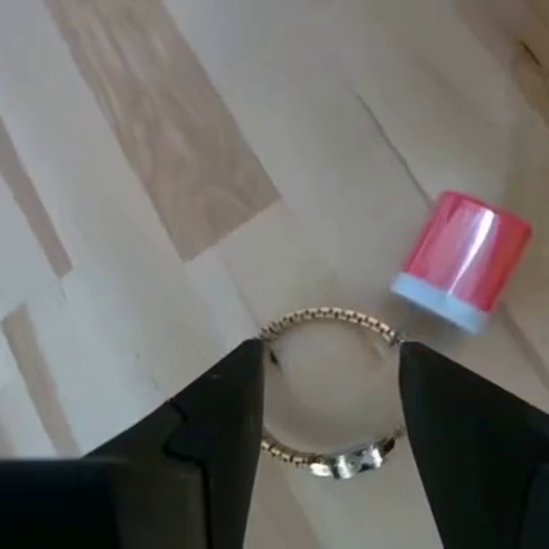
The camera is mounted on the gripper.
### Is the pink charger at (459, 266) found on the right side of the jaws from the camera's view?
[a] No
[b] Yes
b

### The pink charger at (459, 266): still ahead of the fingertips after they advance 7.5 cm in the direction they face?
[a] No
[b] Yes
a

